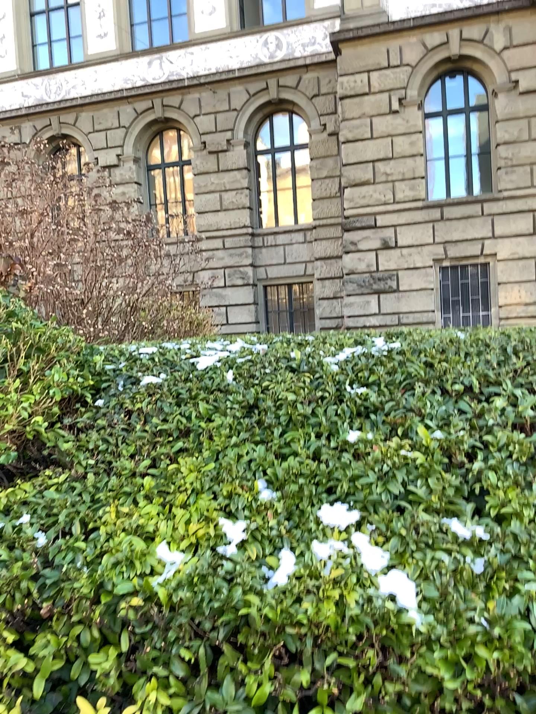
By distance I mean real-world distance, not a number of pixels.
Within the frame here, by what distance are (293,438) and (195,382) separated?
2.34 feet

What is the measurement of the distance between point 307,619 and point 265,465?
0.69 m

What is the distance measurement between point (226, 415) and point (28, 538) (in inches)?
37.7

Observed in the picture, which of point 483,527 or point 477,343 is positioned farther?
point 477,343

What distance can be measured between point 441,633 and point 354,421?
1.01 m

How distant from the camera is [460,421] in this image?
2508 mm

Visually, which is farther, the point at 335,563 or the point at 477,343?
the point at 477,343

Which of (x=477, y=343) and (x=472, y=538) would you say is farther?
(x=477, y=343)

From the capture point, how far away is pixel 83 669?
2.11m

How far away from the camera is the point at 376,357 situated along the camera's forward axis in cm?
308

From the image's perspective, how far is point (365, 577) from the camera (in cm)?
194

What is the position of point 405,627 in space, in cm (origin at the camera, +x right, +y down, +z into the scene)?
(41, 84, 178)

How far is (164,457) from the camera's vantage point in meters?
2.58

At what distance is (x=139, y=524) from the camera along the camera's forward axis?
89.1 inches

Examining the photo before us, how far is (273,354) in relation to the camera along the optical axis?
3328 mm

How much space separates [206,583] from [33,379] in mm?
1518

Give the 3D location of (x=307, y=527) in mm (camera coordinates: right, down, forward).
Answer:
(146, 647, 2150)

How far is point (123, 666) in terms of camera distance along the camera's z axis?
204 cm

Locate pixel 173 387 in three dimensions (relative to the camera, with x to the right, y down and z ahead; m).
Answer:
(-0.48, 0.20, 3.03)

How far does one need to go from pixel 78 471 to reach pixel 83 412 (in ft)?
1.28

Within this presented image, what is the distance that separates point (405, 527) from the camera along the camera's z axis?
6.84ft
